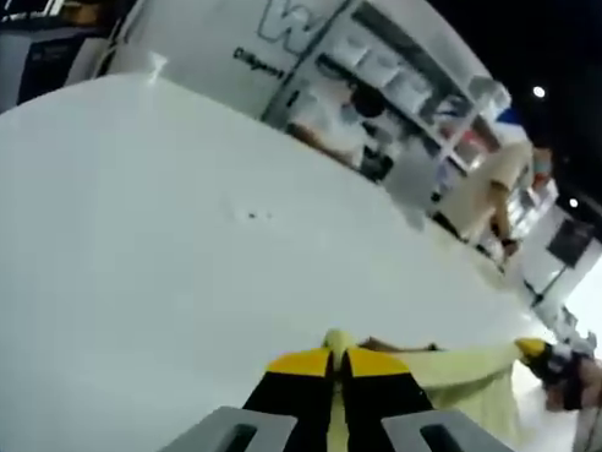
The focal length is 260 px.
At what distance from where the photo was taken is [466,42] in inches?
80.42

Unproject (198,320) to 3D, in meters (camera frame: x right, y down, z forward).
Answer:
(-0.084, 0.074, 0.189)

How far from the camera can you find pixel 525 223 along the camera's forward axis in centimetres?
346.4

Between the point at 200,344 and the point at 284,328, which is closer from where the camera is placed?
the point at 200,344

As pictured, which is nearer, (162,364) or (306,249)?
(162,364)

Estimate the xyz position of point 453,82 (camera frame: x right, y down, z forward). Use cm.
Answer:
(140.0, -140.2, 190.2)

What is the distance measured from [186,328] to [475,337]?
53.3 cm

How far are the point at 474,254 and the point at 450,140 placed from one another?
139.3 centimetres

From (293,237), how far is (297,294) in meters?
0.109

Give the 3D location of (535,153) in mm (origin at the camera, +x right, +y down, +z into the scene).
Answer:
(1442, -480, 1089)

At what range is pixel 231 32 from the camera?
6.031 ft

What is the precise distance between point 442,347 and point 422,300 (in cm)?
11.0

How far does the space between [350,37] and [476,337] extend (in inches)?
81.43

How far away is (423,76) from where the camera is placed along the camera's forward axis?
7.730 ft

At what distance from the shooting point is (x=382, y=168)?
2.181 meters

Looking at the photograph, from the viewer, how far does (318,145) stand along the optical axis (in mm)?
1525

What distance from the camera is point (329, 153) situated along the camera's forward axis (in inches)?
61.45

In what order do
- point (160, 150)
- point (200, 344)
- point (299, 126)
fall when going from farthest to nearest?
point (299, 126), point (160, 150), point (200, 344)

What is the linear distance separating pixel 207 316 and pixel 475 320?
588 millimetres

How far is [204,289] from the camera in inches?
8.55

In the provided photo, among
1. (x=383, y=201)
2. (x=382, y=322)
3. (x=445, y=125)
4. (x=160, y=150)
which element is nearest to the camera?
(x=382, y=322)

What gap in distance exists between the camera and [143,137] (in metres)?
0.355

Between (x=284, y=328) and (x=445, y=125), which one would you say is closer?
(x=284, y=328)
